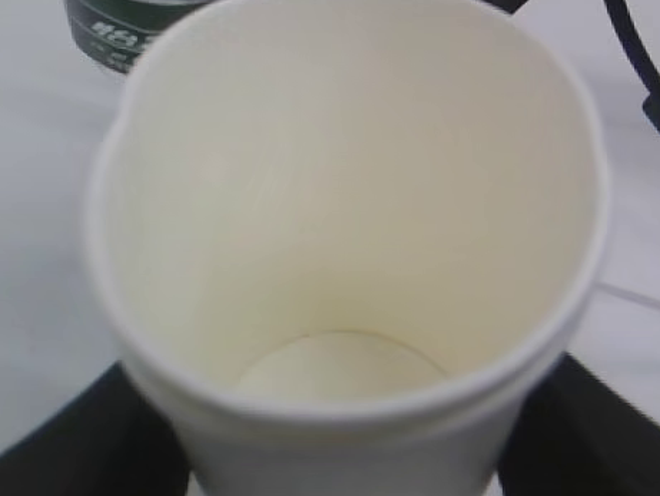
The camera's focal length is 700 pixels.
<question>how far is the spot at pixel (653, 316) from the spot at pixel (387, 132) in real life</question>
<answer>~0.200 meters</answer>
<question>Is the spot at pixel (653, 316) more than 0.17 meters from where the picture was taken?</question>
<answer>Yes</answer>
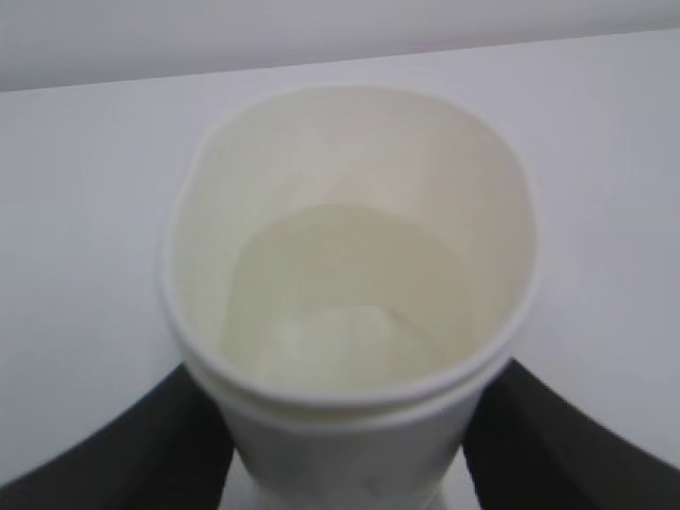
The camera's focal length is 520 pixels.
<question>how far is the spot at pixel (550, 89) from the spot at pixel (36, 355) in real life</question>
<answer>~0.283 meters</answer>
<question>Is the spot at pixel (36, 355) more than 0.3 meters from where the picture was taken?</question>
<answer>No</answer>
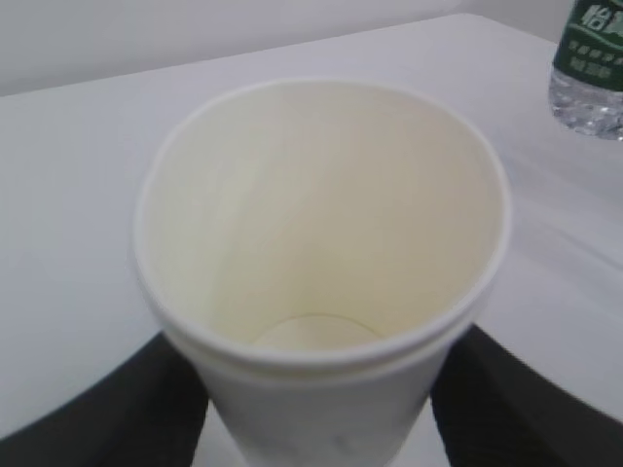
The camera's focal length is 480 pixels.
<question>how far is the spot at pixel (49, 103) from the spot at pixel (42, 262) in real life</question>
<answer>~0.166 meters</answer>
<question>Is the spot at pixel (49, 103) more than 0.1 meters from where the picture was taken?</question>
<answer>Yes</answer>
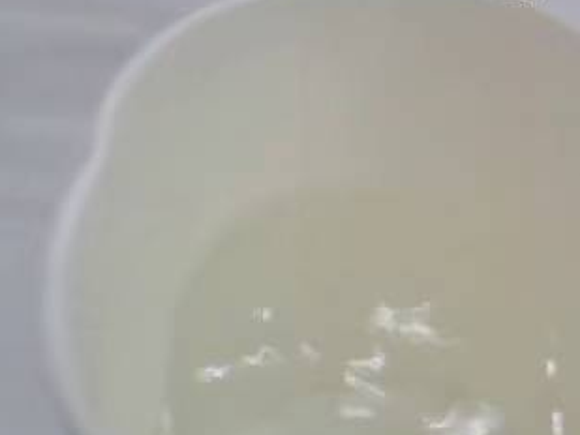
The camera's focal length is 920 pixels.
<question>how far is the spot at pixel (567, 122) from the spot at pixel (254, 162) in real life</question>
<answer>~0.041 meters</answer>
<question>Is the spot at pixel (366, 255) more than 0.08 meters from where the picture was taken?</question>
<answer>Yes</answer>
